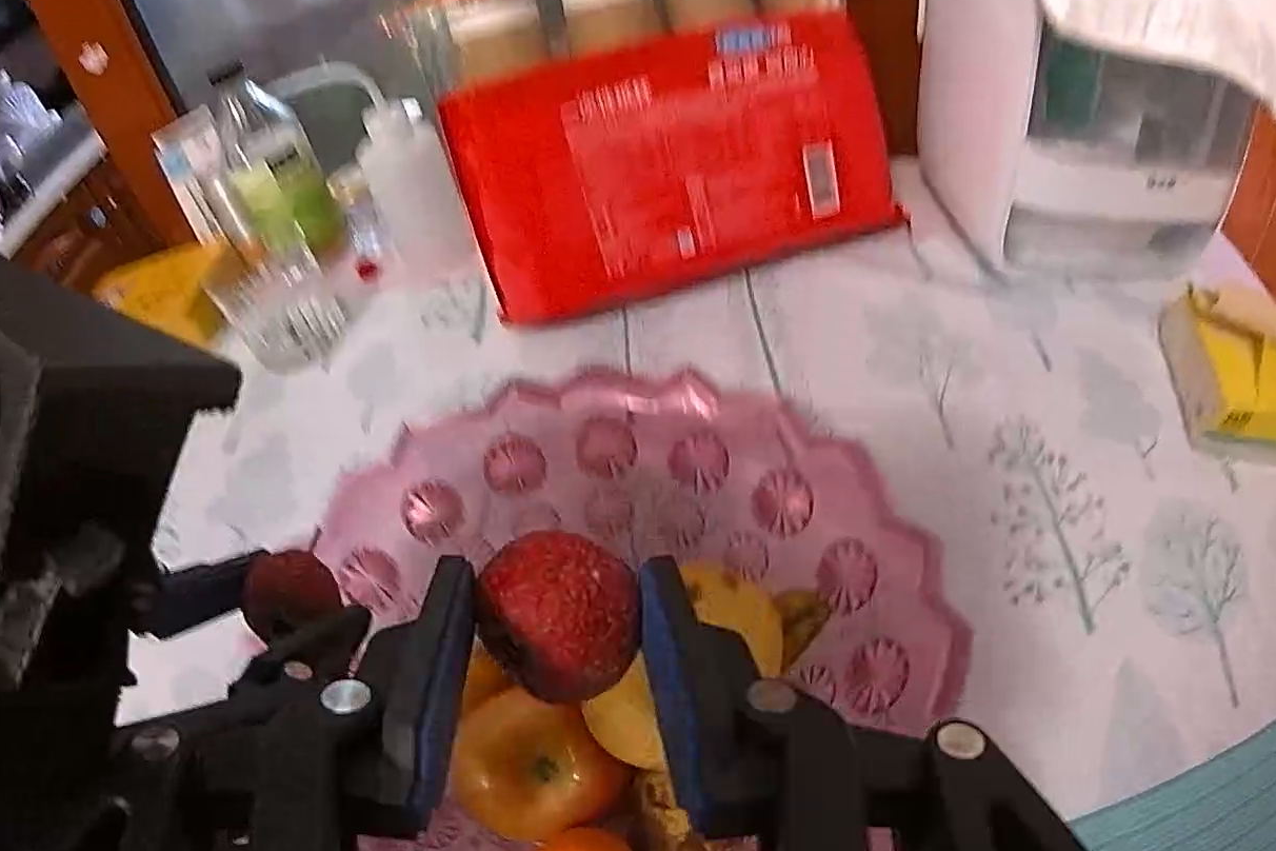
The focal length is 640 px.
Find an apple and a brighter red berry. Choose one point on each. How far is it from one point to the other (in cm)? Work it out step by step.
Apple: at (536, 767), depth ≈ 20.0 cm
Brighter red berry: at (559, 613), depth ≈ 10.8 cm
Offset in the image plane ≈ 9.1 cm
Depth offset = 20.0 - 10.8 = 9.2 cm
Total distance = √(offset in the image plane² + depth offset²) = √(9.1² + 9.2²) = 12.9 cm
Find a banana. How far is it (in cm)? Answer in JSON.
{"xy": [738, 607], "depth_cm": 18.7}
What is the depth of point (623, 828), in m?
0.20
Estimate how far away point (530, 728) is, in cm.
20.4
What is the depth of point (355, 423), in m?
0.40
